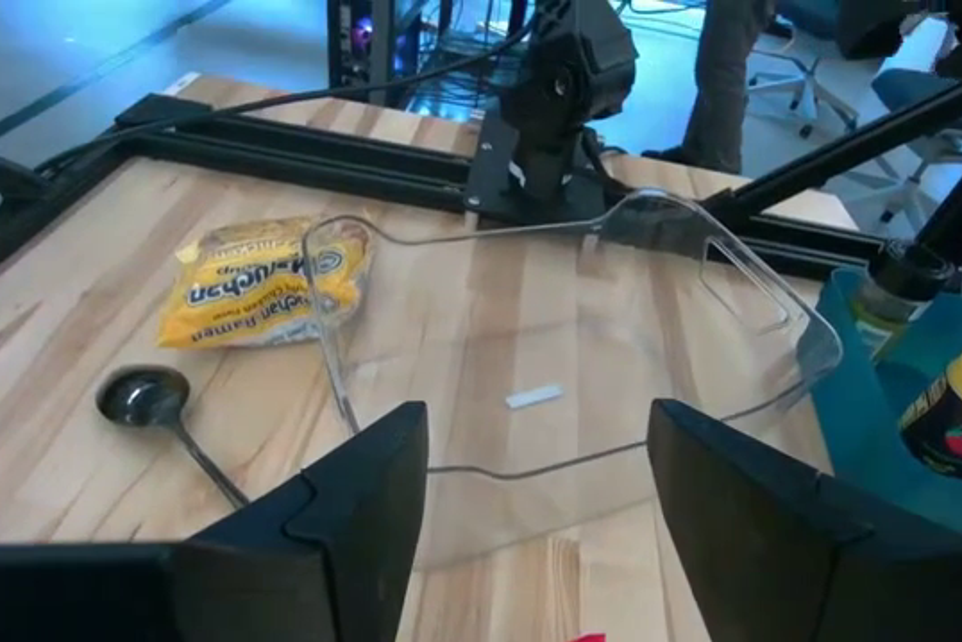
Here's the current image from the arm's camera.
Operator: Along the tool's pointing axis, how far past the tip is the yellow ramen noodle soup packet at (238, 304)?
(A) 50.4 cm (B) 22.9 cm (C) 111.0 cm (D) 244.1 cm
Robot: B
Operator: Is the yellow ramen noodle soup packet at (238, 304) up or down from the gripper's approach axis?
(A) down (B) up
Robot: A
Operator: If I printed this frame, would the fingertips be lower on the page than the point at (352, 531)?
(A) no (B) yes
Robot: A
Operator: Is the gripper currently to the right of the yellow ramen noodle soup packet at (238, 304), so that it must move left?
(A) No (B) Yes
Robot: B
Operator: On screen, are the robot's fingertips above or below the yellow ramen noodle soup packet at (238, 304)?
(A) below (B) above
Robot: A
